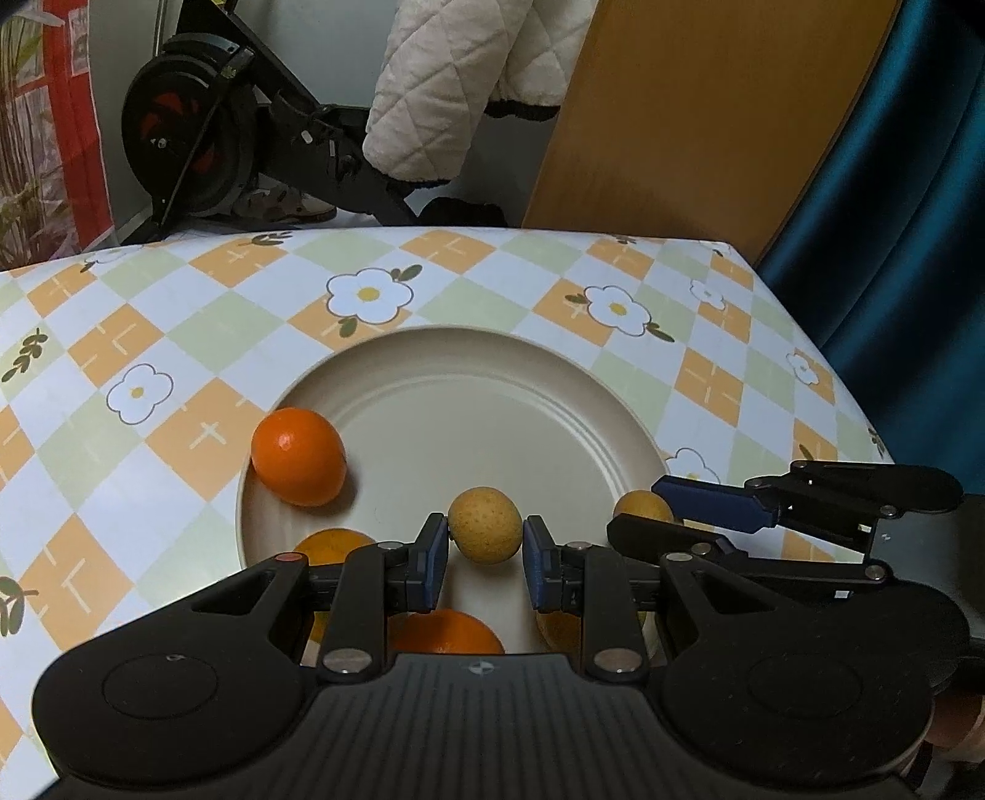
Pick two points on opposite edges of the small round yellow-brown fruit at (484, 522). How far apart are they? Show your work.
Physical size ≈ 2.8 cm
Edges: (468, 490), (504, 562)
Size in pixels = √((504 − 468)² + (562 − 490)²) = 80 px
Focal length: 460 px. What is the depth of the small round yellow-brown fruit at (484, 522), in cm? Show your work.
Depth = focal length × physical size ÷ size in pixels = 460 × 2.8 ÷ 80 = 16.1 cm
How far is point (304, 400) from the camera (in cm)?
20.0
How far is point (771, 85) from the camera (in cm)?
32.9
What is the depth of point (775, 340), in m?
0.37
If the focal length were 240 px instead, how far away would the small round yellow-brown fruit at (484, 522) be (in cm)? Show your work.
Depth = focal length × physical size ÷ size in pixels = 240 × 2.8 ÷ 80 = 8.4 cm
